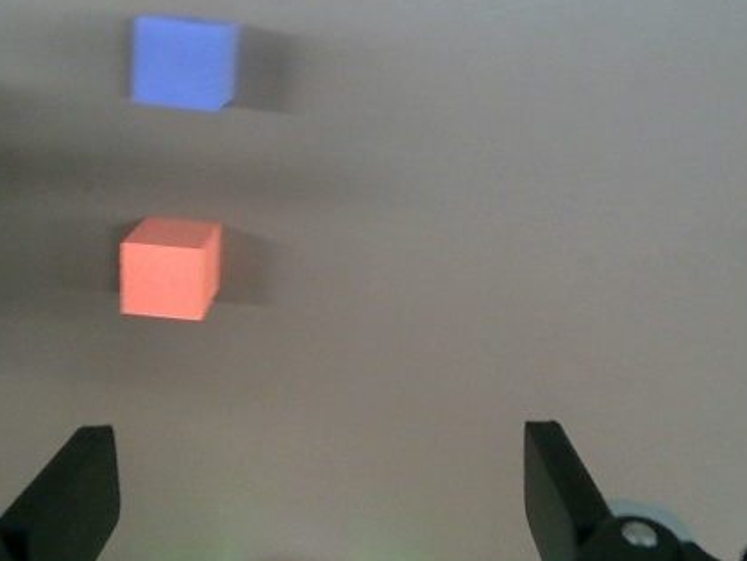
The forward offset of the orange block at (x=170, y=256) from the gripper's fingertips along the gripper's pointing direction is 0.361 m.
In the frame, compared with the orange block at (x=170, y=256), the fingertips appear lower.
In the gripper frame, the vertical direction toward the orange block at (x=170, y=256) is down.
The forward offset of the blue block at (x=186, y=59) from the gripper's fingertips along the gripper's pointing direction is 0.333 m.
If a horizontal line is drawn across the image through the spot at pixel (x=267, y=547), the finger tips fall above it.
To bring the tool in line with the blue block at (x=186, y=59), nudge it left.
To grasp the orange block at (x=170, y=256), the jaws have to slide left.
